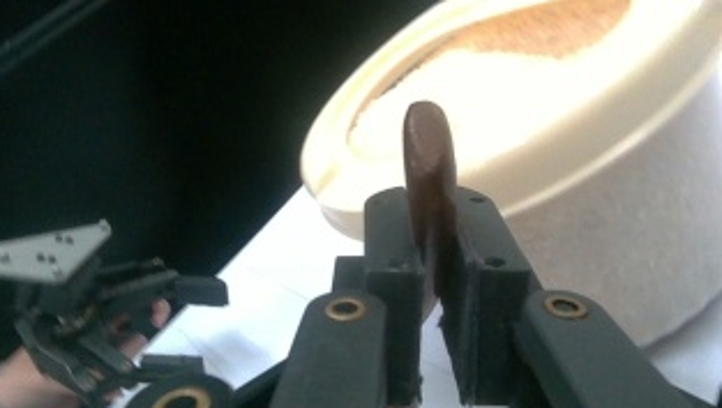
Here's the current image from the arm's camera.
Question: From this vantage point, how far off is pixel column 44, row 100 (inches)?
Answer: 39.8 inches.

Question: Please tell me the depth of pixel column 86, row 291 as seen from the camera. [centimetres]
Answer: 37.8 centimetres.

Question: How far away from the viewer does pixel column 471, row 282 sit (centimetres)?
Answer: 7.7 centimetres.

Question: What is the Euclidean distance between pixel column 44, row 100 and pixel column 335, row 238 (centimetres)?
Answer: 82.4 centimetres.

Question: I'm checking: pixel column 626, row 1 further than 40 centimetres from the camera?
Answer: No.

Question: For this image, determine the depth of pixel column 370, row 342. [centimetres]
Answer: 6.5 centimetres.

